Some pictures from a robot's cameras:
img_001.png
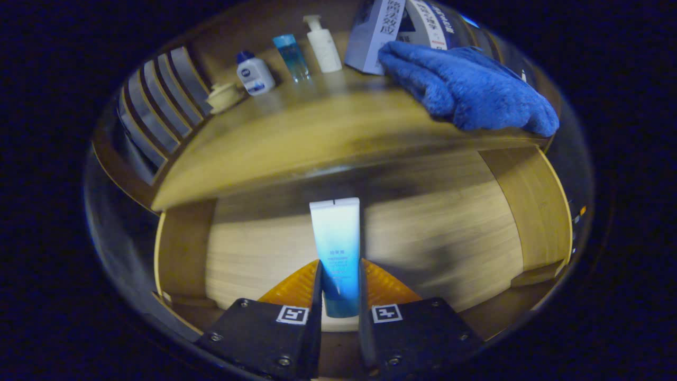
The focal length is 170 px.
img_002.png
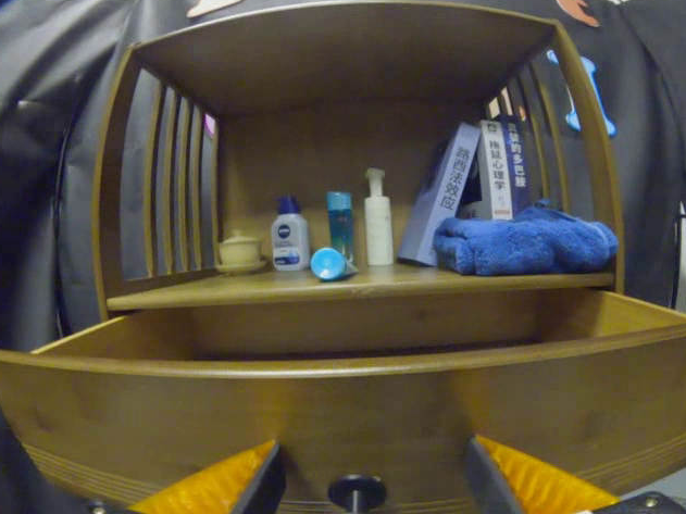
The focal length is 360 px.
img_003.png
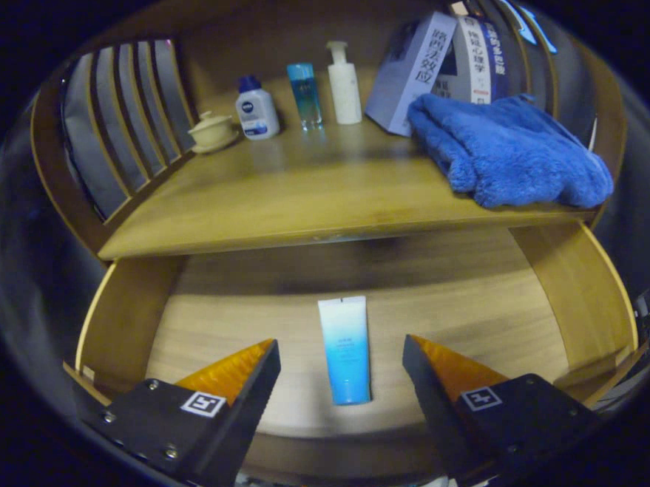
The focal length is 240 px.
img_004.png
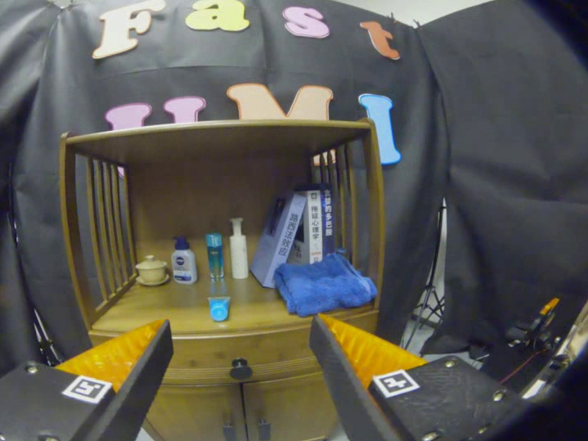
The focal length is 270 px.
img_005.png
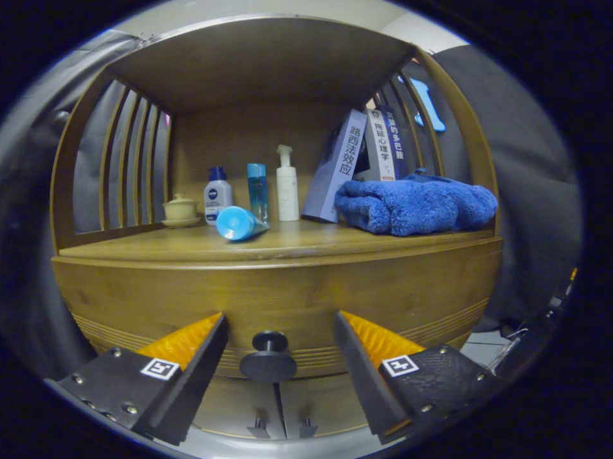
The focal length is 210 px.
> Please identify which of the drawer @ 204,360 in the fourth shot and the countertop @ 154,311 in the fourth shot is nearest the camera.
the drawer
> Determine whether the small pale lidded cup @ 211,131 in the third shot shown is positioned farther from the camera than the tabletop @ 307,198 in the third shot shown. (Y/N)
Y
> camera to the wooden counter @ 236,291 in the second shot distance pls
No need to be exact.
roughly 317 millimeters
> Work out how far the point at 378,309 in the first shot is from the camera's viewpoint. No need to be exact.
roughly 64 millimeters
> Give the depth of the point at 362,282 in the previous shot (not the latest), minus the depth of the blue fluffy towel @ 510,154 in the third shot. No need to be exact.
371 millimeters
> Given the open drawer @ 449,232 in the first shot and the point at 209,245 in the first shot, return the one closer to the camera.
the open drawer @ 449,232 in the first shot
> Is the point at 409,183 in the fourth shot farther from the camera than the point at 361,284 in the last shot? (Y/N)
Y
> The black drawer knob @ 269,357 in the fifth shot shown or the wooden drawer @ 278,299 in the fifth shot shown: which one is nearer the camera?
the black drawer knob
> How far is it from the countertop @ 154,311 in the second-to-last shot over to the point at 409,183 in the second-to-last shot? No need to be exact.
roughly 977 millimeters
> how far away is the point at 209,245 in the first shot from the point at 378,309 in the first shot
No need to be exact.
roughly 298 millimeters
